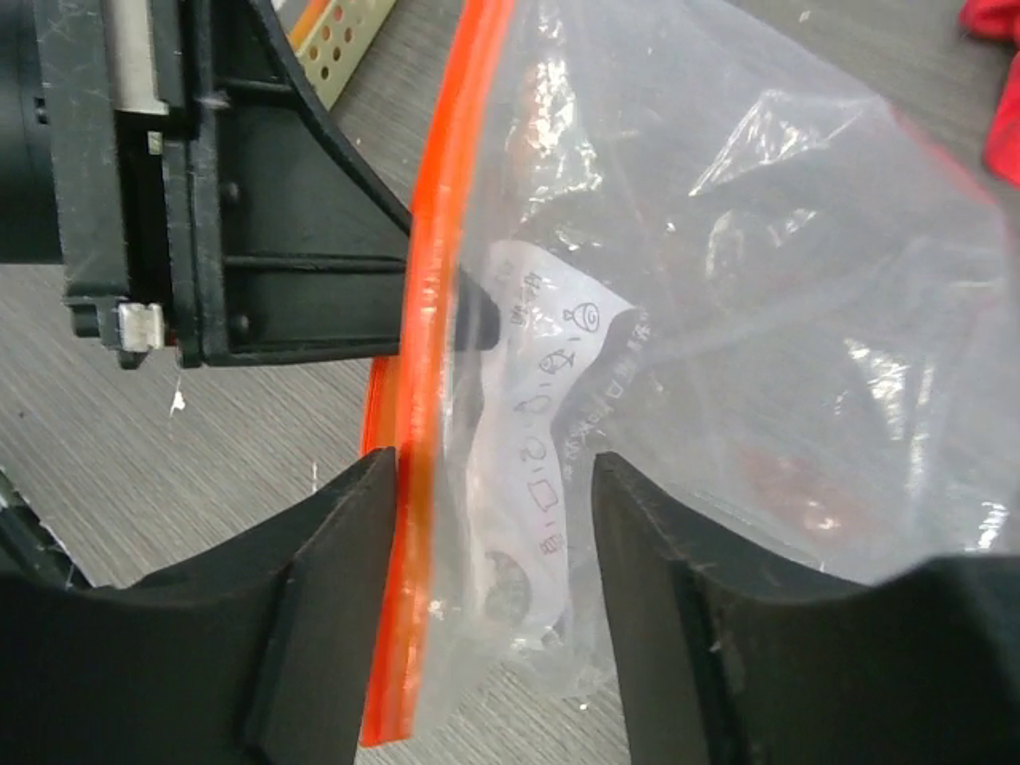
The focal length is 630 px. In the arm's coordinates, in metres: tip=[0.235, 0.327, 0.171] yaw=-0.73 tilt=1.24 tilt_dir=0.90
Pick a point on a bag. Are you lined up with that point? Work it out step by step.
Bag: pixel (749, 286)
Spot straight below the gripper: (556, 543)
Gap right in the picture ≈ 0.099 m
Gap up in the picture ≈ 0.116 m
Picture right, in the arm's axes = (cos(yaw), sin(yaw)) = (cos(-0.73), sin(-0.73)) = (0.745, -0.667)
Picture up, in the arm's axes = (-sin(yaw), cos(yaw)) = (0.667, 0.745)
Move = gap right × picture right + gap up × picture up = 0.099 × (0.745, -0.667) + 0.116 × (0.667, 0.745) = (0.151, 0.020) m
Target = tip + move = (0.235, 0.327) + (0.151, 0.020) = (0.386, 0.347) m
Length of the move = √(0.151² + 0.020²) = 0.152 m
Lined up (within 0.02 m)? 0.152 ≥ 0.02, so no
